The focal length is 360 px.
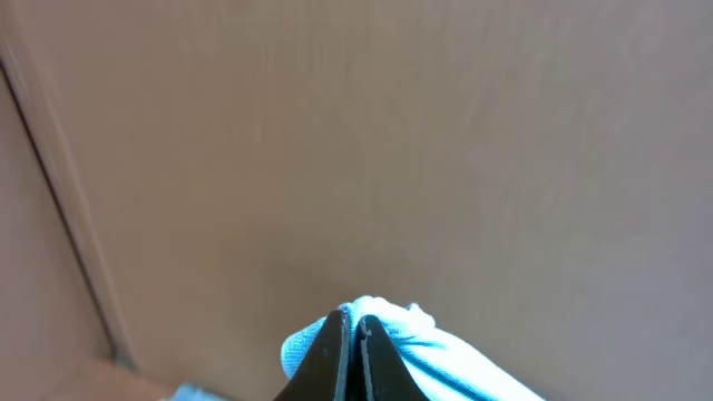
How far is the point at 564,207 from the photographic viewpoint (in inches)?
10.33

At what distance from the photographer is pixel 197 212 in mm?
366

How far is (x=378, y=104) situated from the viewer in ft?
0.83

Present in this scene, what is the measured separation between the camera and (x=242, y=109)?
11.21 inches

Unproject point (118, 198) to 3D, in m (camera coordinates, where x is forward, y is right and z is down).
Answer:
(0.386, -0.258, -0.002)

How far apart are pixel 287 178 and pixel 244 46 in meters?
0.11

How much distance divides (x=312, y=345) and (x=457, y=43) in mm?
201

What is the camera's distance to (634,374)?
0.34 meters

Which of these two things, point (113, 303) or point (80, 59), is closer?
point (80, 59)

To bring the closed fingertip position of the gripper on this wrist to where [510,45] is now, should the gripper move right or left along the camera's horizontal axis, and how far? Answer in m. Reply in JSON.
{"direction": "right", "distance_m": 0.090}

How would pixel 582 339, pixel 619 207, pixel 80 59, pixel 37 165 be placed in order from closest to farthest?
pixel 619 207, pixel 80 59, pixel 582 339, pixel 37 165

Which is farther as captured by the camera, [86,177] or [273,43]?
[86,177]

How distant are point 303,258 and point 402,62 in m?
0.21

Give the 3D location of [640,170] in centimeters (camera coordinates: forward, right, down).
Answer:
(23.4, 18.4, -2.0)

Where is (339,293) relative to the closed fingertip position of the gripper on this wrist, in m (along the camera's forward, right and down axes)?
(0.282, -0.019, 0.062)

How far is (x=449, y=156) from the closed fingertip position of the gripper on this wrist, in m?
0.19

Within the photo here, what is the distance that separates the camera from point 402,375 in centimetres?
6.2

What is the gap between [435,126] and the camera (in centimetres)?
25.3

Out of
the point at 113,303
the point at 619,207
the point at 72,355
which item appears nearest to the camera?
the point at 619,207

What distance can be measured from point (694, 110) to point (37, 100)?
522 mm

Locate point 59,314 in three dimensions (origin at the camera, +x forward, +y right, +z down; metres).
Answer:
(0.534, -0.446, 0.169)

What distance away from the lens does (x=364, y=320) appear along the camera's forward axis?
0.09 metres

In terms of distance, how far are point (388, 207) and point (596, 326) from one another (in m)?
0.21

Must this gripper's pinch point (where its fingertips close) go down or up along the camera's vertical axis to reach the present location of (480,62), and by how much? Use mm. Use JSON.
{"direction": "up", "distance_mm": 118}

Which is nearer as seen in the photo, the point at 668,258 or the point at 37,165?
the point at 668,258

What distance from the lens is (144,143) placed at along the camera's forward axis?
331mm

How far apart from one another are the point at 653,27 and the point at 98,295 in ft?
2.36
